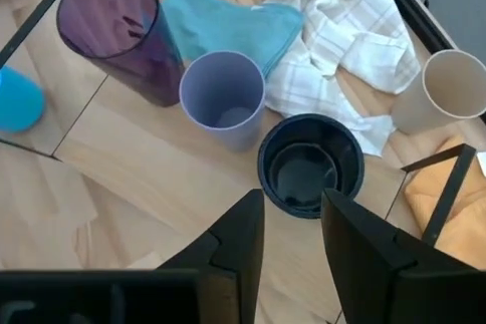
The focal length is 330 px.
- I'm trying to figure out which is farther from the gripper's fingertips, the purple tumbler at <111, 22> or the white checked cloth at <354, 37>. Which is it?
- The white checked cloth.
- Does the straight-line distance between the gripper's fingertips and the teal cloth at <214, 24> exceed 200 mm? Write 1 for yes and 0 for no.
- 1
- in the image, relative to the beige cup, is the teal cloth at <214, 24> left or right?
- Left.
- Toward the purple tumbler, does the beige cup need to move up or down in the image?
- Up.
